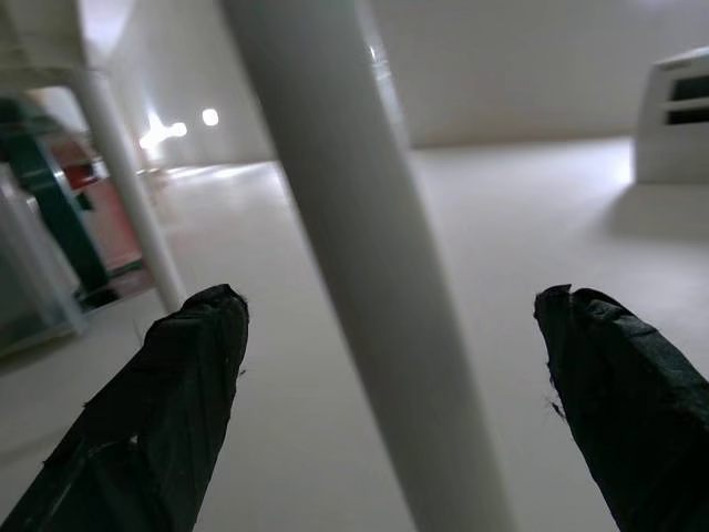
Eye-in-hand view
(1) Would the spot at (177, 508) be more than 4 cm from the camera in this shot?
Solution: yes
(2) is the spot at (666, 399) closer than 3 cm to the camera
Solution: no
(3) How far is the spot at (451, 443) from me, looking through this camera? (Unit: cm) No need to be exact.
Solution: 9 cm
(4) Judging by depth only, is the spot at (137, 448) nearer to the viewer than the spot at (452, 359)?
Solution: yes
